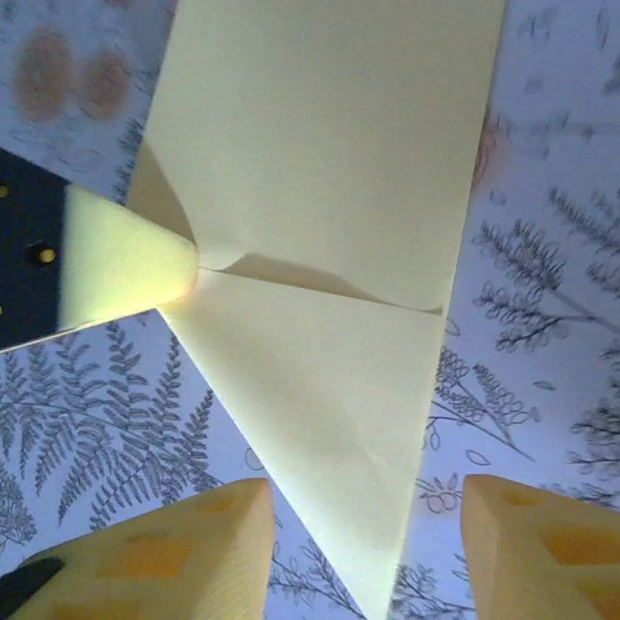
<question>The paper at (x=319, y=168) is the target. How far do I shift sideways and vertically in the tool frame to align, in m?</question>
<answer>left 0.014, up 0.045</answer>
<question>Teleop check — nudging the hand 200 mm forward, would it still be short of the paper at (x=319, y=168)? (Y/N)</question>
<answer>N</answer>
